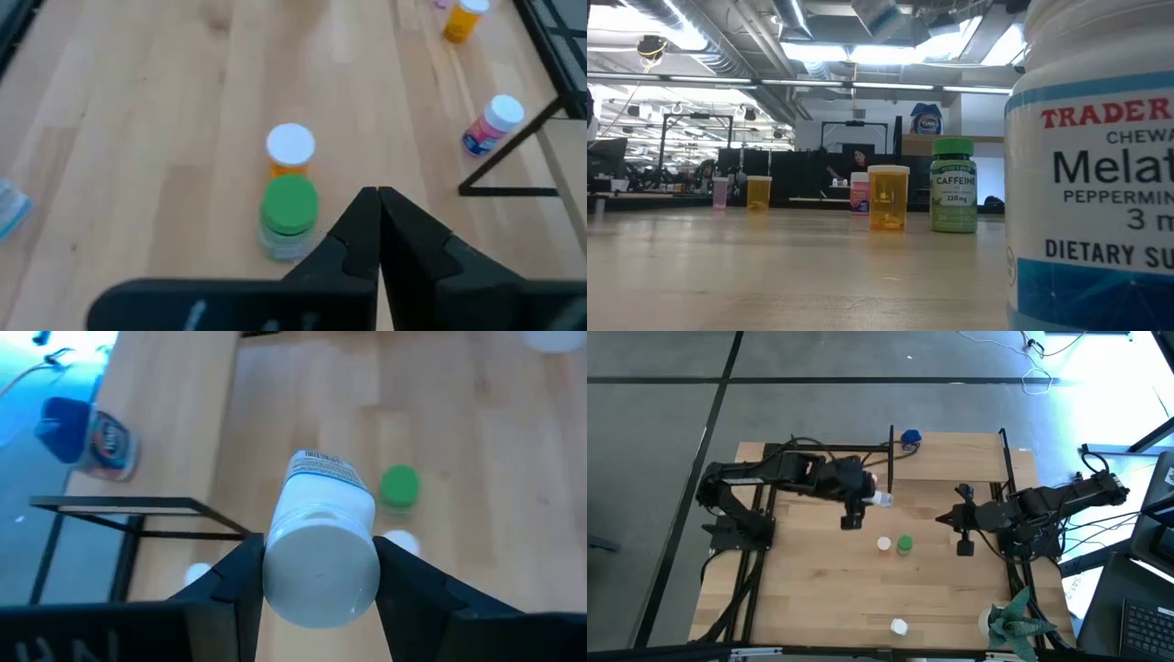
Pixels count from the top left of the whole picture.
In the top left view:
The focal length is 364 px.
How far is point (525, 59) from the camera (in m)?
0.569
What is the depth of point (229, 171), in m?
0.382
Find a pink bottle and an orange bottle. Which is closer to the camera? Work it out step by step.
Pink bottle: pixel (491, 128), depth: about 40.9 cm
Orange bottle: pixel (463, 15), depth: about 52.0 cm
Comparison: 40.9 < 52.0
Answer: pink bottle
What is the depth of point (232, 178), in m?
0.379
